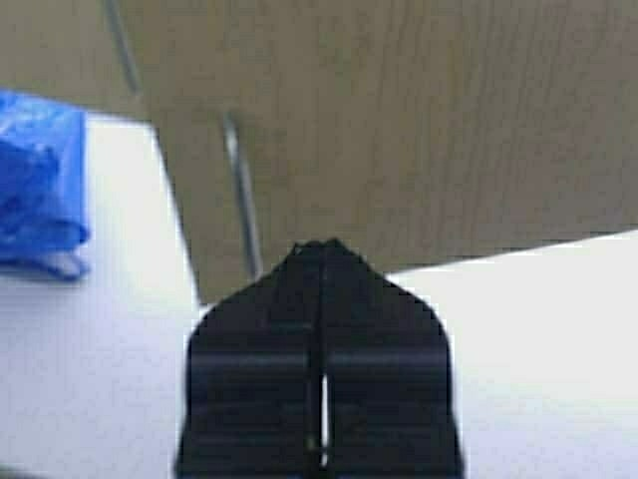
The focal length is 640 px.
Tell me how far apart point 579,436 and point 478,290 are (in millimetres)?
207

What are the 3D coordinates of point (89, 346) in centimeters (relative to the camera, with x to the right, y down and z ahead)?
(-28.9, 13.8, 72.4)

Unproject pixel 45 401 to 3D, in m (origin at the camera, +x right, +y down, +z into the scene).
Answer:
(-0.316, 0.187, 0.675)

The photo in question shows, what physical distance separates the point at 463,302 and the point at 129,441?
1.330 ft

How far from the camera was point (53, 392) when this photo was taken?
68.2cm

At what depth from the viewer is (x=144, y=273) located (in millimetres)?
802

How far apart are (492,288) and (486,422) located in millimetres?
185

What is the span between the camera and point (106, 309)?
761 mm

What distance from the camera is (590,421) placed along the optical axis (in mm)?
674

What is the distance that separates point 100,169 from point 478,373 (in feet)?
1.992

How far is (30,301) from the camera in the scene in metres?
0.766

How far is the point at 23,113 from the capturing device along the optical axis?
751 millimetres

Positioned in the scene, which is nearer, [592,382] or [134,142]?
[592,382]

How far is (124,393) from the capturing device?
0.684 m

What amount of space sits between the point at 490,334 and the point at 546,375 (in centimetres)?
7.6

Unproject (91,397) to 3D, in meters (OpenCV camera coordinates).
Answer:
(-0.269, 0.184, 0.679)

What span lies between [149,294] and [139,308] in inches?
0.88

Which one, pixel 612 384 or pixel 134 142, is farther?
pixel 134 142

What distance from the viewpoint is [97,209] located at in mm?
878

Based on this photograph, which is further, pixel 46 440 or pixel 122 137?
pixel 122 137

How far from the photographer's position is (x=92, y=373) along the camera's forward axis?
700 mm
